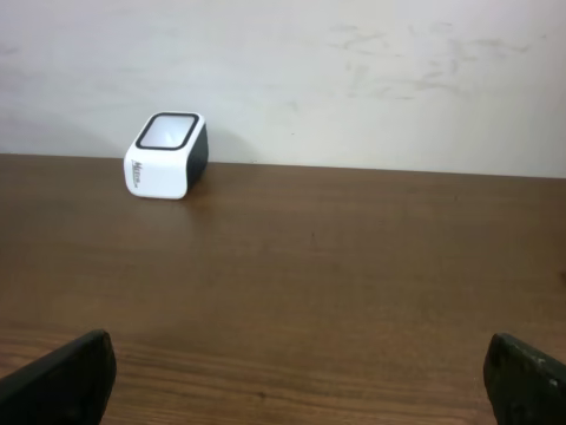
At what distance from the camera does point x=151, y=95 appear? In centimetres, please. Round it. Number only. 62
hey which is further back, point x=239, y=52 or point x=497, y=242 point x=239, y=52
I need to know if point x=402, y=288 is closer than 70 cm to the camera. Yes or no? yes
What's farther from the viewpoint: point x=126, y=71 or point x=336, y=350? point x=126, y=71
